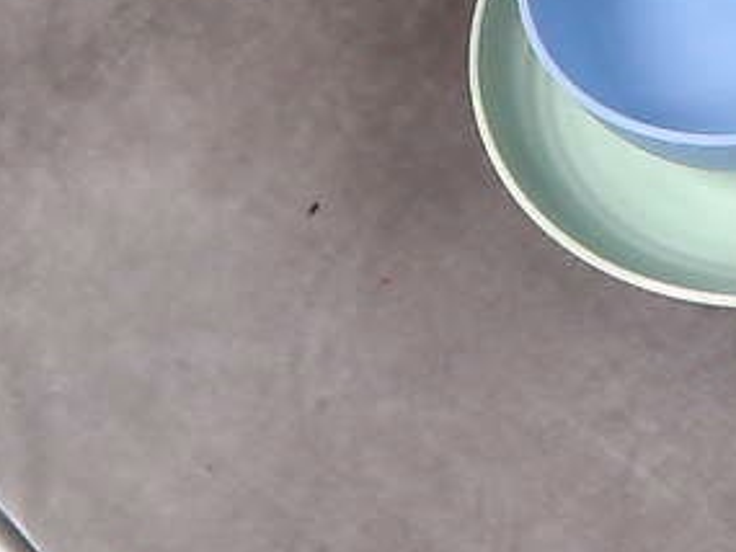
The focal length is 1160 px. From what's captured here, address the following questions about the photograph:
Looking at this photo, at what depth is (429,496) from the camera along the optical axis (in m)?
0.36

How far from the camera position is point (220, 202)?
437mm

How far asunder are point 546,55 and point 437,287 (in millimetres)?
88

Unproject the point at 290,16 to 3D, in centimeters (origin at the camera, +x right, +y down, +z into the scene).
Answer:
(-2.9, -10.0, 45.9)

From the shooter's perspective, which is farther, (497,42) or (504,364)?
(497,42)

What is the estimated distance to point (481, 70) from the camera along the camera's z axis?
390mm

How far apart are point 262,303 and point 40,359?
0.09 meters

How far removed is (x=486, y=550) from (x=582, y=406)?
53 mm

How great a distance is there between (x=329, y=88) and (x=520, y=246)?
0.10 m

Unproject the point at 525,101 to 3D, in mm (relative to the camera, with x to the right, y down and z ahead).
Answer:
(53, -58, 392)

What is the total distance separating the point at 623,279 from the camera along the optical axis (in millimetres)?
341

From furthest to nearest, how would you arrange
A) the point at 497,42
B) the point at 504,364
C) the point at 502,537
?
the point at 497,42 → the point at 504,364 → the point at 502,537

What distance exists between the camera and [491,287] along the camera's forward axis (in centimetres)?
38.1

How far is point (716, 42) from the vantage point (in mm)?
373

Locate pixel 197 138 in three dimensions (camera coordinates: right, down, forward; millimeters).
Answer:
(-64, -52, 453)

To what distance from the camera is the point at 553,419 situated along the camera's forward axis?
35.3cm

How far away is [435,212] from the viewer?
40.0 cm

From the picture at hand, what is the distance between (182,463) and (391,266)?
9.8 cm

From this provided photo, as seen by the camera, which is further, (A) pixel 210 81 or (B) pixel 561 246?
(A) pixel 210 81

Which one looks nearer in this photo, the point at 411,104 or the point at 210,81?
the point at 411,104

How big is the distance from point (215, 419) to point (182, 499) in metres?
0.03

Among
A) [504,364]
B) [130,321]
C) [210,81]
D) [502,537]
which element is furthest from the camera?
[210,81]

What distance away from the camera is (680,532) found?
1.063 ft
